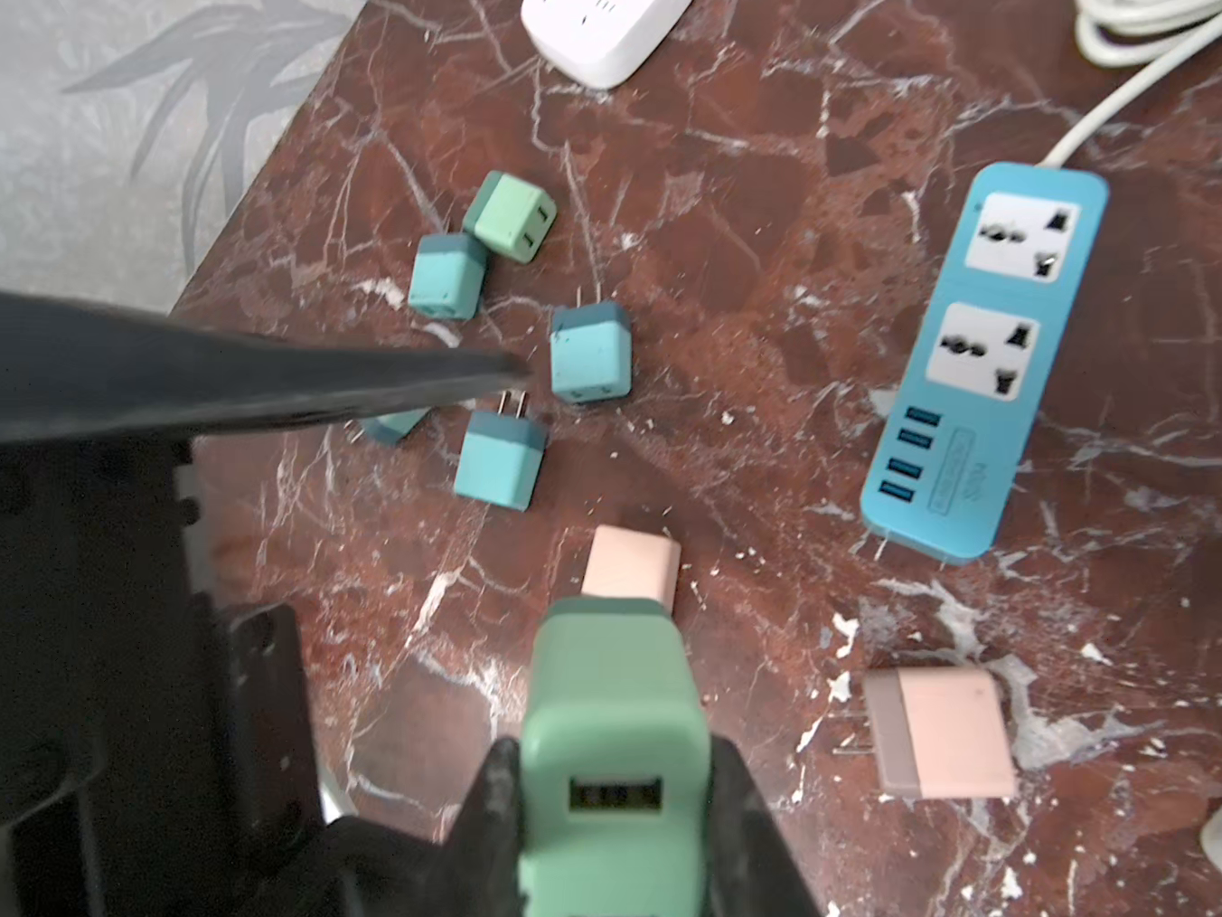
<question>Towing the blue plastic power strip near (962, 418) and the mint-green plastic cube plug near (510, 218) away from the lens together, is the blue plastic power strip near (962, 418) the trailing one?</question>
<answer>yes</answer>
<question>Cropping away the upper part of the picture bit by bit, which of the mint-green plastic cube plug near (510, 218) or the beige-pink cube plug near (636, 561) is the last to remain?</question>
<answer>the beige-pink cube plug</answer>
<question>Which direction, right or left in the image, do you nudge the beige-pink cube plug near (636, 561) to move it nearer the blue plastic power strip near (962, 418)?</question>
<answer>right</answer>
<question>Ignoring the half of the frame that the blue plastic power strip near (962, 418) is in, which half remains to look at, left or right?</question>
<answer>left</answer>
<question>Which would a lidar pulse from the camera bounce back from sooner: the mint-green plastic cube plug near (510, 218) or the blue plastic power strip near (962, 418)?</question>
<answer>the blue plastic power strip</answer>
